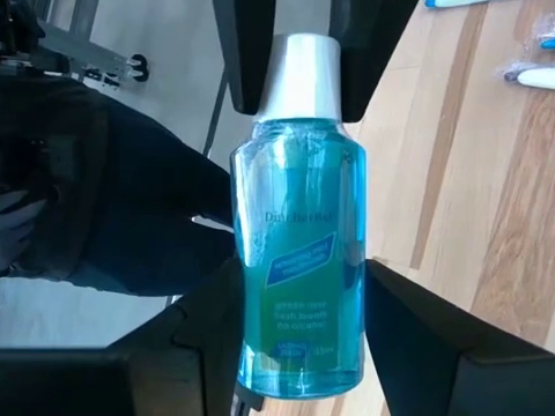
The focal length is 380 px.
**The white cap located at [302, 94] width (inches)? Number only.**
0.7

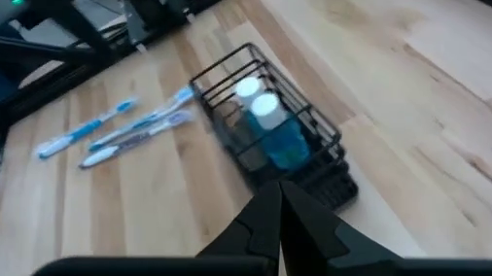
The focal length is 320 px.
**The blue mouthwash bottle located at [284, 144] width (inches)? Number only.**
1.2

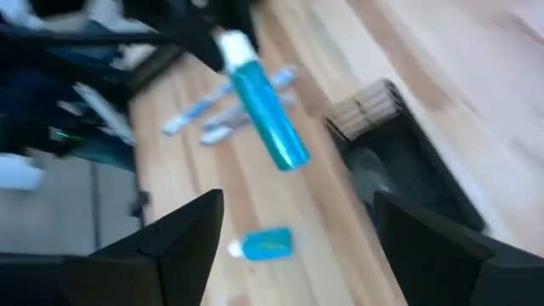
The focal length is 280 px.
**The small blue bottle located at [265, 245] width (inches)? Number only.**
1.5

